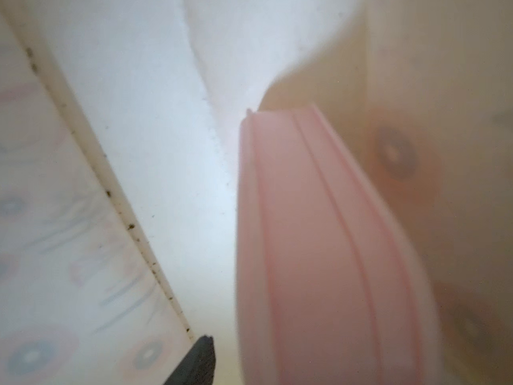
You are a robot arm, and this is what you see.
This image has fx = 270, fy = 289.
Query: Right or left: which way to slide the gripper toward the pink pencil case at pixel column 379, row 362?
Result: Right.
